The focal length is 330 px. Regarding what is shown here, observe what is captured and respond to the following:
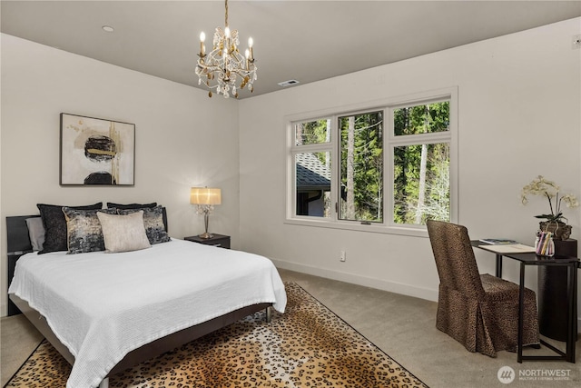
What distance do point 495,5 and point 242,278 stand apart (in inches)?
119

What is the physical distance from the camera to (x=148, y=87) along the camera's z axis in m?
4.32

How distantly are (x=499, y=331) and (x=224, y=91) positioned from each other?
8.93ft

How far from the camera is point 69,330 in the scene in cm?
202

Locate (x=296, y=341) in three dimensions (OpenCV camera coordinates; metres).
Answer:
(0.05, 1.18, 2.67)

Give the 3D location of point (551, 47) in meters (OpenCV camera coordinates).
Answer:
(2.34, -1.31, 3.00)

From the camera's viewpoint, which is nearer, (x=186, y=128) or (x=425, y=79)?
(x=425, y=79)

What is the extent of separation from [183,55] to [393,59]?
2377mm

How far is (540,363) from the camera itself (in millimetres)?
2363

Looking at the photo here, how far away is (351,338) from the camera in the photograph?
108 inches

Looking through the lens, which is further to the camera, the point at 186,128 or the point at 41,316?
the point at 186,128

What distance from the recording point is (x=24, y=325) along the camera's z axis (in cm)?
297

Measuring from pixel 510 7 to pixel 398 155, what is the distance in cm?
178

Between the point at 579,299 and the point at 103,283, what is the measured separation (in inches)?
152

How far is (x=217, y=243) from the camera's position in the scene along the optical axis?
450 centimetres

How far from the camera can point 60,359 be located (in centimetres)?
238

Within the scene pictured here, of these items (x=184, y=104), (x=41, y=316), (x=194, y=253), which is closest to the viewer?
(x=41, y=316)

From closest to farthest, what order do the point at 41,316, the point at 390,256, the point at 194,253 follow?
the point at 41,316, the point at 194,253, the point at 390,256

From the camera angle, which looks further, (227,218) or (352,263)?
(227,218)

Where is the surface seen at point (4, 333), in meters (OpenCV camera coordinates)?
(-2.42, 1.17, 2.82)

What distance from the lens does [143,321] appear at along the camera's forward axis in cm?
206

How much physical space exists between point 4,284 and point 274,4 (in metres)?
3.56

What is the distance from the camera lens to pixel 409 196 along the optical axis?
4.01 metres
